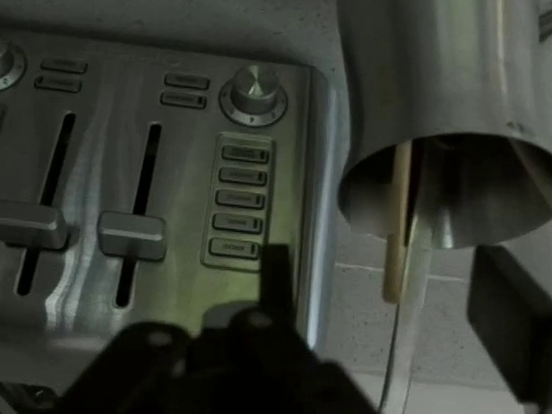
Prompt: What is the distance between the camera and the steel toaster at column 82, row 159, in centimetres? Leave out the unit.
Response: 33.5

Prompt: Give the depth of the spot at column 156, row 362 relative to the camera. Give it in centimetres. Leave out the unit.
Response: 10.4

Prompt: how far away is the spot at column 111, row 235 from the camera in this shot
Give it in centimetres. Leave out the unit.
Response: 30.5

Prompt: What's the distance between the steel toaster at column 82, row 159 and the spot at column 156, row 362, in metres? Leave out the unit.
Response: 0.250

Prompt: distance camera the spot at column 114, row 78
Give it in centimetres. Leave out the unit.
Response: 36.1

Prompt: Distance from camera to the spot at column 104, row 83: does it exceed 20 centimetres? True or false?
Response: true

